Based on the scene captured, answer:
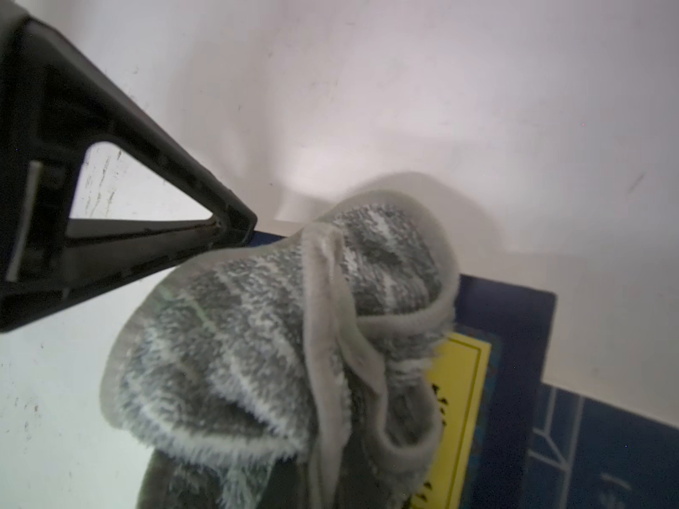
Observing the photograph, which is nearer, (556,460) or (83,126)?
(83,126)

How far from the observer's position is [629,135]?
0.097 metres

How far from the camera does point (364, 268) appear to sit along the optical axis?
95mm

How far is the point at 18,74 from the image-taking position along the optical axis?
0.055m

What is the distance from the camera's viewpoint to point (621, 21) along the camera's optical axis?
102 mm

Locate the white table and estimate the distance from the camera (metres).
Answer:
[481, 110], 0.109 metres

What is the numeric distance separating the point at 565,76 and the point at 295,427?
13.4 cm

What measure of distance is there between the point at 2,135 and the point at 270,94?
0.346 feet

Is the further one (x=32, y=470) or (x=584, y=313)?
(x=32, y=470)

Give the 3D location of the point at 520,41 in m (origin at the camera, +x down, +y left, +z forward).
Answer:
(-0.071, -0.064, 0.108)

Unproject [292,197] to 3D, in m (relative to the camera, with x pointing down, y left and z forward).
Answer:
(-0.024, 0.022, 0.129)

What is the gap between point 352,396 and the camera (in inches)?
3.25

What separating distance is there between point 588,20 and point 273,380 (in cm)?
14.9

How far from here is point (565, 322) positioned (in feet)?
0.317

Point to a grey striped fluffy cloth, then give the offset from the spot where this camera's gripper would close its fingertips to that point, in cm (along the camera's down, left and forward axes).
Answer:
(261, 344), offset (-2.7, 1.3, -1.8)

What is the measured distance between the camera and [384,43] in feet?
0.403

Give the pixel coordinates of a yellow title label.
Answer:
[458, 390]

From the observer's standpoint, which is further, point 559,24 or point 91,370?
point 91,370

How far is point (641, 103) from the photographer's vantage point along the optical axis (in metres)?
0.098

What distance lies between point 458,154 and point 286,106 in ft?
0.264
